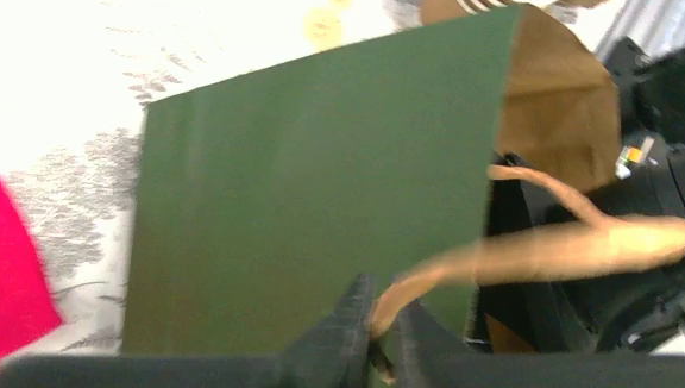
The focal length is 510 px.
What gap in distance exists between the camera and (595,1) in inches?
19.34

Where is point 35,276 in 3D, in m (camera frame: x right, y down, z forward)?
(-0.209, 0.057, 0.366)

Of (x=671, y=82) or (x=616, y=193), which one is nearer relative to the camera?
(x=616, y=193)

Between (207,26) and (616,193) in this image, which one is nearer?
(616,193)

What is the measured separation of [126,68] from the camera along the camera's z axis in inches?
16.15

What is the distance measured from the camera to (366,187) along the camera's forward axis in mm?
181

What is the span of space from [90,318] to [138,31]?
219 millimetres

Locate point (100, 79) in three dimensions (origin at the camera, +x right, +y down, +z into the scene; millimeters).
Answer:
(-180, -86, 404)

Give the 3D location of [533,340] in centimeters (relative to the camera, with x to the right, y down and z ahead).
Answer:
(6.6, 5.1, 16.9)

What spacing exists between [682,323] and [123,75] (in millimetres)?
398

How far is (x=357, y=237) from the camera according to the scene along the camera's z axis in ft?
0.593

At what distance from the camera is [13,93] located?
0.386 m

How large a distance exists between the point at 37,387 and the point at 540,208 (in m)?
0.170

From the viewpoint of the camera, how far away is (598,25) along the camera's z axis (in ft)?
1.808

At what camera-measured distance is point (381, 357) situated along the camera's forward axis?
0.102 m

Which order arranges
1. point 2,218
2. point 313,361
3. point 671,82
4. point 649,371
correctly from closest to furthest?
point 649,371
point 313,361
point 2,218
point 671,82

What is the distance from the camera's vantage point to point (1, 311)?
357mm

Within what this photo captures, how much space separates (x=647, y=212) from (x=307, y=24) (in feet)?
1.180

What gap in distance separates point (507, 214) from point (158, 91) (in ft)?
1.046

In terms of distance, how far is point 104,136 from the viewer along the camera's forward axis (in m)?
0.399

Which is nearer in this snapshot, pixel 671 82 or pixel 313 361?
pixel 313 361

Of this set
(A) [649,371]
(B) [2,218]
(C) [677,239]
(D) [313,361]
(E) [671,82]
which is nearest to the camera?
(A) [649,371]

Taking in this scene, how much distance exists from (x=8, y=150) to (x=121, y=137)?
0.237 feet
